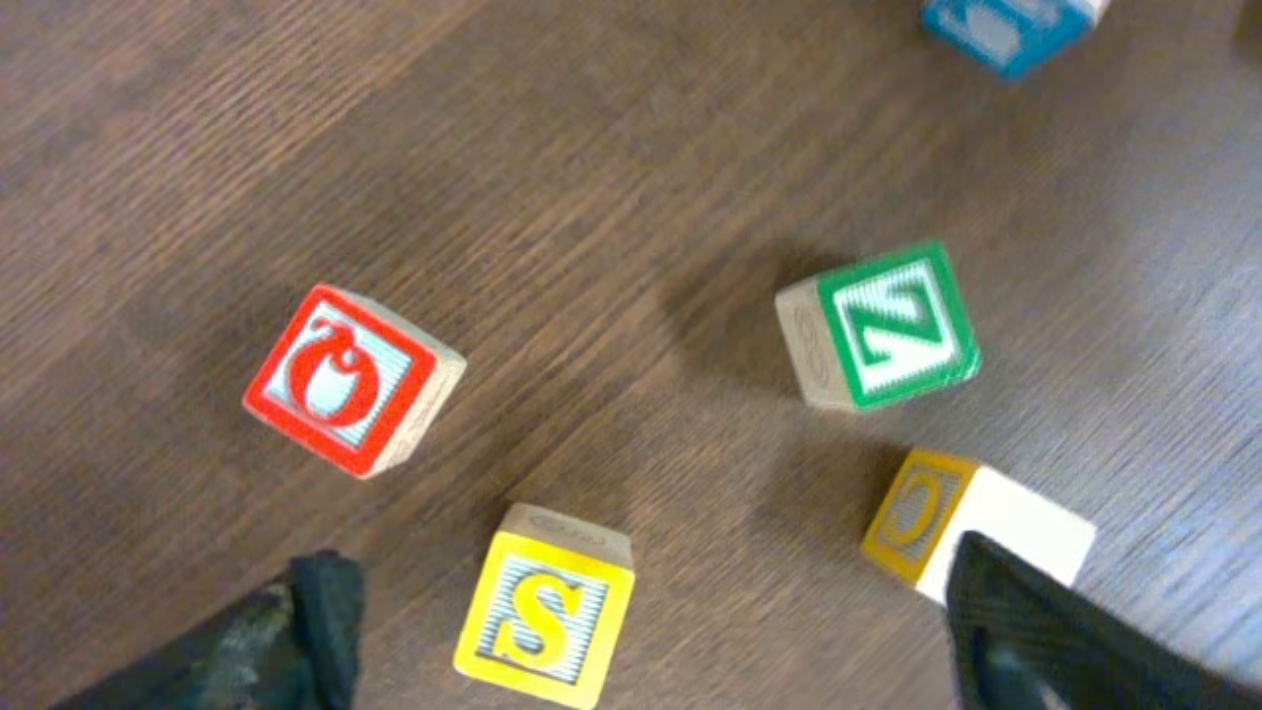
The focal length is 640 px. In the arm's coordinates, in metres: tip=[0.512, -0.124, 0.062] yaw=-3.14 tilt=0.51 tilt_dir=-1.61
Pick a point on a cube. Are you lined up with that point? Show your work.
Cube: pixel (874, 322)
Where the gripper would land: (620, 502)
Offset right in the image ≈ 0.053 m
Offset up in the image ≈ 0.044 m
Image right, in the arm's axes = (cos(yaw), sin(yaw)) = (cos(-3.14), sin(-3.14)) = (-1.000, -0.002)
Image up, in the arm's axes = (-sin(yaw), cos(yaw)) = (0.002, -1.000)
Move = offset right × image right + offset up × image up = 0.053 × (-1.000, -0.002) + 0.044 × (0.002, -1.000) = (-0.053, -0.044) m
Target = tip + move = (0.512, -0.124) + (-0.053, -0.044) = (0.459, -0.168) m
Length of the move = √((-0.053)² + (-0.044)²) = 0.069 m
Lined up (within 0.02 m)? 0.069 ≥ 0.02, so no
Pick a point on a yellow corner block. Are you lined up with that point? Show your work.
Yellow corner block: pixel (935, 474)
Where the gripper would land: (620, 502)
Offset right in the image ≈ 0.074 m
Offset up in the image ≈ 0.010 m
Image right, in the arm's axes = (cos(yaw), sin(yaw)) = (cos(-3.14), sin(-3.14)) = (-1.000, -0.002)
Image up, in the arm's axes = (-sin(yaw), cos(yaw)) = (0.002, -1.000)
Move = offset right × image right + offset up × image up = 0.074 × (-1.000, -0.002) + 0.010 × (0.002, -1.000) = (-0.074, -0.010) m
Target = tip + move = (0.512, -0.124) + (-0.074, -0.010) = (0.438, -0.134) m
Length of the move = √((-0.074)² + (-0.010)²) = 0.075 m
Lined up (within 0.02 m)? 0.075 ≥ 0.02, so no
